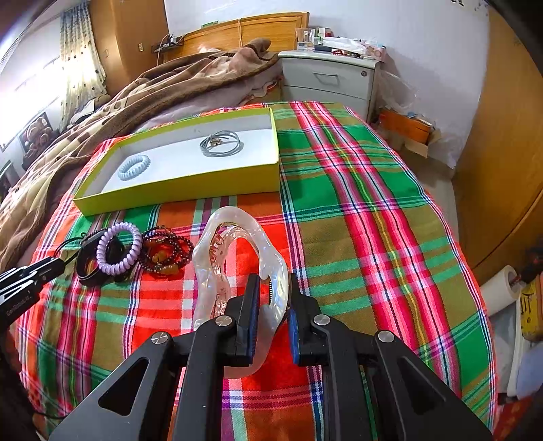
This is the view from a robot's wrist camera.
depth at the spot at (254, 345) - 0.072 metres
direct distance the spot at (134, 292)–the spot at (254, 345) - 0.128 metres
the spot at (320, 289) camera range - 0.141 metres
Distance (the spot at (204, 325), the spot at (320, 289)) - 0.092 metres
